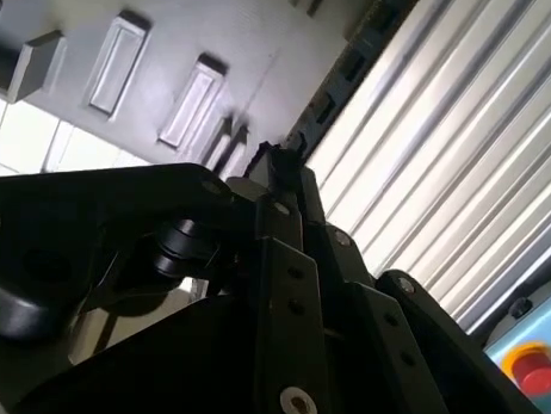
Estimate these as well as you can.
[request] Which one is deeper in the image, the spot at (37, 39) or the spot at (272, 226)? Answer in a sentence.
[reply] From the camera's viewpoint, the farther of the spot at (272, 226) and the spot at (37, 39) is the spot at (37, 39).
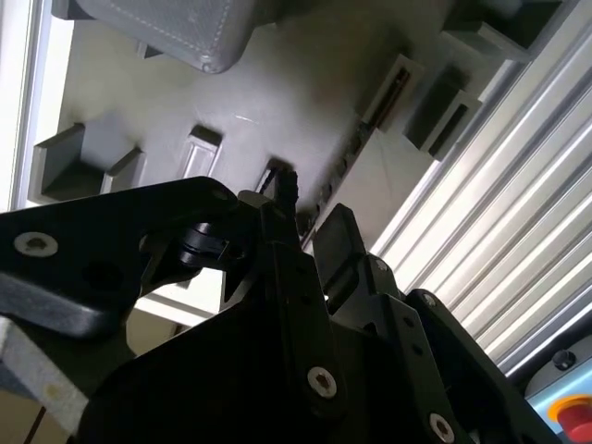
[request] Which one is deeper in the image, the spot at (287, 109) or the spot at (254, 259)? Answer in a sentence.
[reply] From the camera's viewpoint, the farther of the spot at (254, 259) and the spot at (287, 109) is the spot at (287, 109).
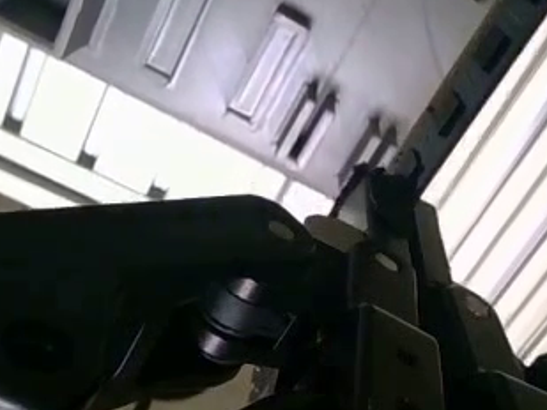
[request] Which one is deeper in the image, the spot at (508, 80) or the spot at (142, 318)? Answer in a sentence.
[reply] From the camera's viewpoint, the farther of the spot at (142, 318) and the spot at (508, 80) is the spot at (508, 80).
